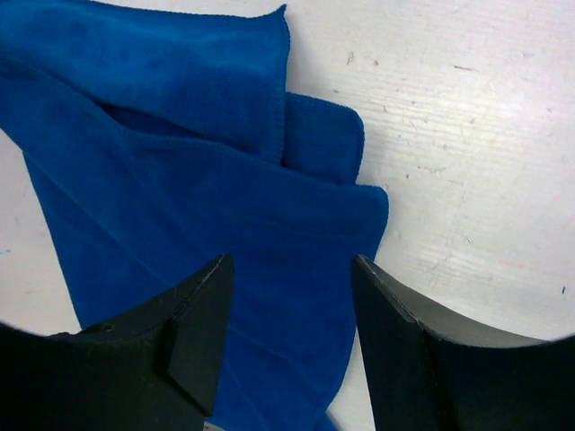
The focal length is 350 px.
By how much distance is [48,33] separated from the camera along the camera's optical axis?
216mm

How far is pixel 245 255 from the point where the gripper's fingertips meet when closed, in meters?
0.080

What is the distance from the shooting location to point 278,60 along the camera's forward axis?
0.597 ft

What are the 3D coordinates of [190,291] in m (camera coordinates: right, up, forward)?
(-0.029, -0.020, 0.100)

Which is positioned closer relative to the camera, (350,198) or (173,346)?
(173,346)

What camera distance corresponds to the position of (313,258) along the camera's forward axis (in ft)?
0.723

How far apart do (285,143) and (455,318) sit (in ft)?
0.446

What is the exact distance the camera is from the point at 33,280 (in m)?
0.274

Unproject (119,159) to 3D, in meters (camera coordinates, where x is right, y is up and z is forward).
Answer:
(-0.108, 0.038, 0.215)

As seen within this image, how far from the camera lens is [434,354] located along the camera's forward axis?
0.204 feet

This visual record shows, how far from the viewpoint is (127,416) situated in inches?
2.45

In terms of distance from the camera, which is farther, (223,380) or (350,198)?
(223,380)

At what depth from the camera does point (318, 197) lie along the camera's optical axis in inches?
7.82

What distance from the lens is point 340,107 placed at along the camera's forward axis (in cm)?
17.8

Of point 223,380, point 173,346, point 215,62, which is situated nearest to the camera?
point 173,346

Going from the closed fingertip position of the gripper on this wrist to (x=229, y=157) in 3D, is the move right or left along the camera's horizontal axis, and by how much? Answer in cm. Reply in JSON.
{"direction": "left", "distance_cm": 3.4}

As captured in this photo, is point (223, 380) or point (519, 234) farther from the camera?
point (223, 380)

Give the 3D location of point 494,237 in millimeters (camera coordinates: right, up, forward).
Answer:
(118, -10, 207)

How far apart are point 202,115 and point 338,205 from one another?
89 millimetres

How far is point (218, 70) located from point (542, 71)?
173 millimetres

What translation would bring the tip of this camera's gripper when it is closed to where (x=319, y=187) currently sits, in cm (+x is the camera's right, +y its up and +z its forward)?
(1.5, 3.7, 4.8)

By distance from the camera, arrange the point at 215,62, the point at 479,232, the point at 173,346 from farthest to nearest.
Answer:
the point at 479,232, the point at 215,62, the point at 173,346

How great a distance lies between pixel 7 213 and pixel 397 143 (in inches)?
11.42

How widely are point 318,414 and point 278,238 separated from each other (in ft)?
0.405

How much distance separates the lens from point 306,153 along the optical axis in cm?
19.5

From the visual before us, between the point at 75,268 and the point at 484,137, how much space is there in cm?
28.2

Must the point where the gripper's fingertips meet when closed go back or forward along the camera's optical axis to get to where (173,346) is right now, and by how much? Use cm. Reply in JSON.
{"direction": "back", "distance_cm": 7.2}
